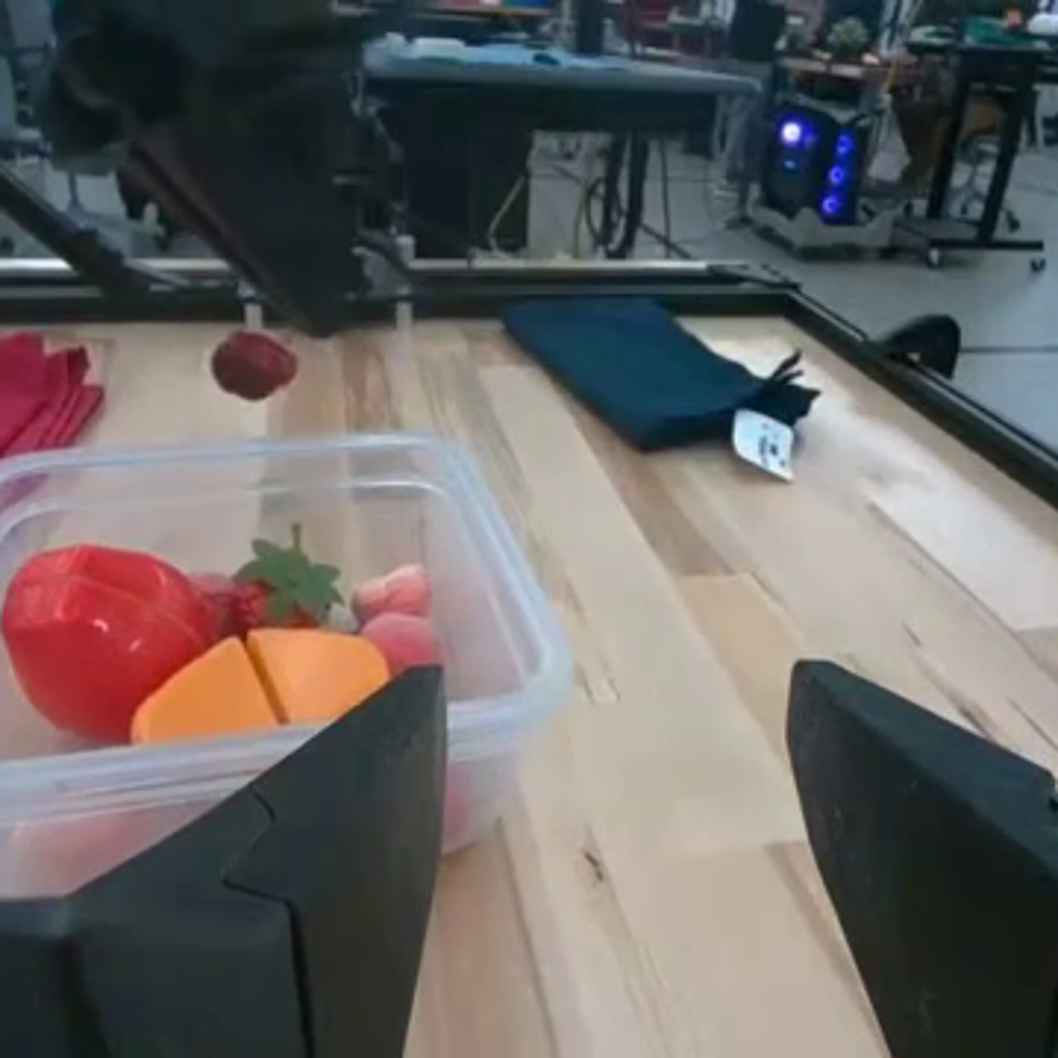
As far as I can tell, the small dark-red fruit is 27.8 centimetres from the camera.
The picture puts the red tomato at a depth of 28.4 centimetres.
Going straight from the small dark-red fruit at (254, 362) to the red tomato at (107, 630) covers 9.1 centimetres.
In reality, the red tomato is 5.9 centimetres wide.
